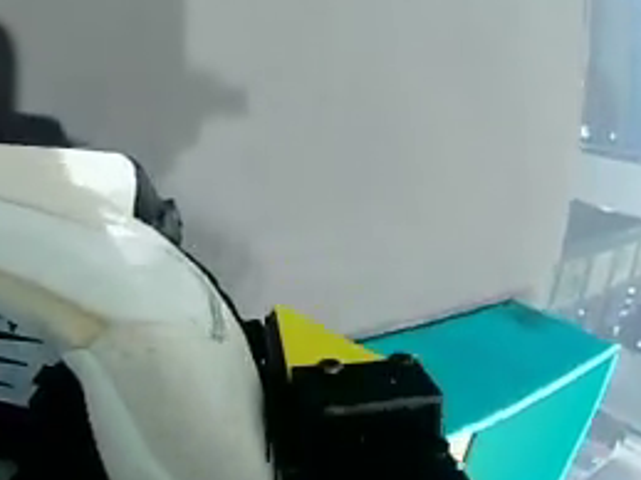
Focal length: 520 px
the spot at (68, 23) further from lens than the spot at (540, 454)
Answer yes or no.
No.

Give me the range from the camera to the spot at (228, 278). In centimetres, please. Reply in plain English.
The spot at (228, 278) lies at roughly 35.5 centimetres from the camera.

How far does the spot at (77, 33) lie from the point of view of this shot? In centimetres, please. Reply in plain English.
From the viewpoint of this photo, the spot at (77, 33) is 25.3 centimetres away.

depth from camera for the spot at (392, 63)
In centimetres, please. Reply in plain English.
The spot at (392, 63) appears at a camera distance of 36.9 centimetres.

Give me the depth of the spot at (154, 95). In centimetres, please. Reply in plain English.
The spot at (154, 95) lies at roughly 28.9 centimetres from the camera.

